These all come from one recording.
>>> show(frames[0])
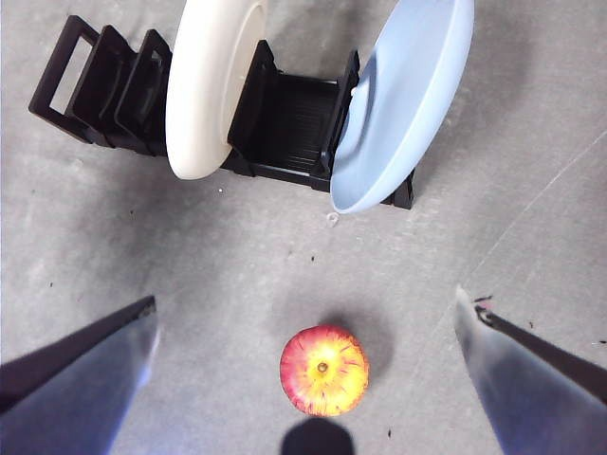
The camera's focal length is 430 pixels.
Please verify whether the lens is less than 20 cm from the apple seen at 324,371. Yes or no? no
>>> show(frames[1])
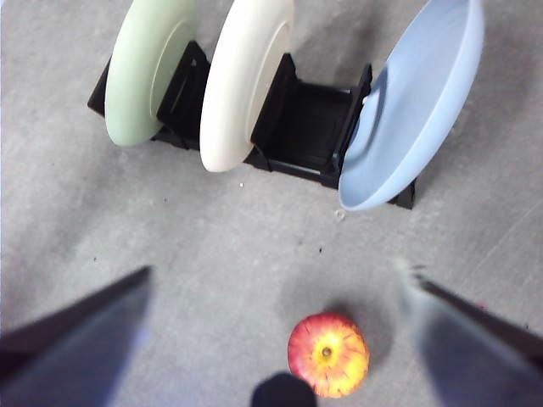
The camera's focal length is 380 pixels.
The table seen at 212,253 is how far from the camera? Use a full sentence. In this image, the depth of the table seen at 212,253 is roughly 45.1 cm.
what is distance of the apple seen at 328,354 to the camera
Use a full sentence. Measured from the camera, the apple seen at 328,354 is 32.4 cm away.
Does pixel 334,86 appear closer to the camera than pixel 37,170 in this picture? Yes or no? yes
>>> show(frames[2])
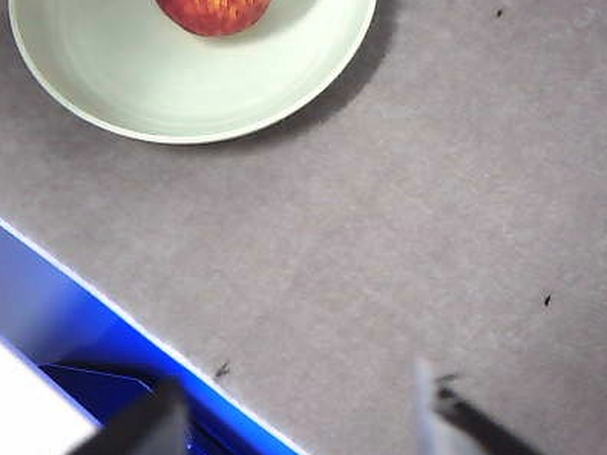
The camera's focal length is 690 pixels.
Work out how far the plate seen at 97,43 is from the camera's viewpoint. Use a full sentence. The distance between the lens and the plate seen at 97,43 is 39.1 cm.
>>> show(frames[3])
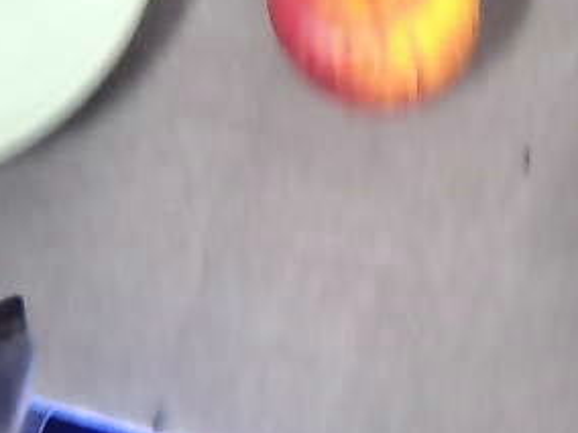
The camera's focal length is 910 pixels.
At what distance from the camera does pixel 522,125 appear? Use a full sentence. Pixel 522,125 lies at roughly 32.6 cm from the camera.
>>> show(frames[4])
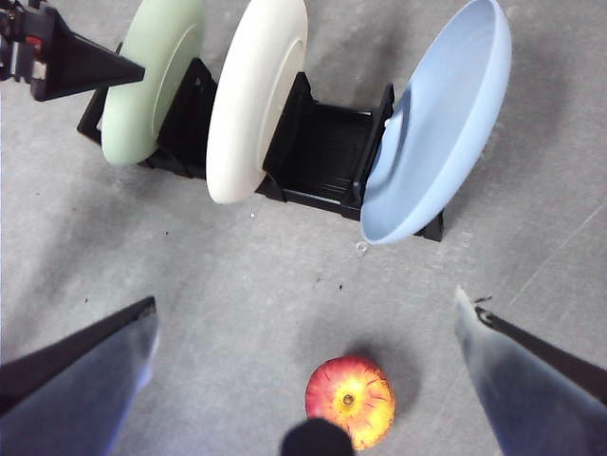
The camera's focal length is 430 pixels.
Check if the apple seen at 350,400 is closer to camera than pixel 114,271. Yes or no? yes
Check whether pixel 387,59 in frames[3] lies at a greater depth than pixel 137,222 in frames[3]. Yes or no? no
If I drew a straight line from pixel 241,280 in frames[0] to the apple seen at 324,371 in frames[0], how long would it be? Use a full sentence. The actual distance between pixel 241,280 in frames[0] and the apple seen at 324,371 in frames[0] is close to 13.8 cm.
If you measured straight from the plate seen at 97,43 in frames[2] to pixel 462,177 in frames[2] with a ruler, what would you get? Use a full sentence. distance from the plate seen at 97,43 in frames[2] to pixel 462,177 in frames[2] is roughly 21.3 cm
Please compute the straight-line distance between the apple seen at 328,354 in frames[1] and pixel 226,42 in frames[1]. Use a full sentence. The distance of the apple seen at 328,354 in frames[1] from pixel 226,42 in frames[1] is about 26.3 cm.
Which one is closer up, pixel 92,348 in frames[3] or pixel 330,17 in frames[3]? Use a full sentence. Measured from the camera, the closer of pixel 92,348 in frames[3] and pixel 330,17 in frames[3] is pixel 330,17 in frames[3].
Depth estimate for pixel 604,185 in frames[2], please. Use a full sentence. From the lens, pixel 604,185 in frames[2] is about 35.7 cm away.
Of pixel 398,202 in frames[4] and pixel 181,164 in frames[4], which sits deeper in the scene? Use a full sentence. Comparing pixel 398,202 in frames[4] with pixel 181,164 in frames[4], the object at greater depth is pixel 181,164 in frames[4].
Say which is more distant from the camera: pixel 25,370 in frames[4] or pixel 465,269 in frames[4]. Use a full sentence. Looking at pixel 25,370 in frames[4] and pixel 465,269 in frames[4], the one further back is pixel 465,269 in frames[4].
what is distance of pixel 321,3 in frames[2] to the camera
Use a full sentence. The depth of pixel 321,3 in frames[2] is 39.5 cm.
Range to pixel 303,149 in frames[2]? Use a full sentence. The camera sees pixel 303,149 in frames[2] at a depth of 37.3 cm.
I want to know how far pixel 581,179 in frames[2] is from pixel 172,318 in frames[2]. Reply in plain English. Straight-line distance, pixel 581,179 in frames[2] to pixel 172,318 in frames[2]: 22.1 cm.
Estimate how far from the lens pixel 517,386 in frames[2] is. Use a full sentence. The range from the camera to pixel 517,386 in frames[2] is 32.5 cm.
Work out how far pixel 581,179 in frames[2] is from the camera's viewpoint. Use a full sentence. The scene depth at pixel 581,179 in frames[2] is 35.9 cm.
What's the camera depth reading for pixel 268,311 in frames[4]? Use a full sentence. Pixel 268,311 in frames[4] lies at roughly 42.9 cm from the camera.
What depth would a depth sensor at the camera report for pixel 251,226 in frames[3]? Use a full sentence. Pixel 251,226 in frames[3] lies at roughly 34.7 cm from the camera.
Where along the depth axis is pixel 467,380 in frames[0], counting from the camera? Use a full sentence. Seen from the camera, pixel 467,380 in frames[0] lies at a depth of 35.7 cm.
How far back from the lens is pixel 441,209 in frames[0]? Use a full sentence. From the lens, pixel 441,209 in frames[0] is about 39.6 cm away.
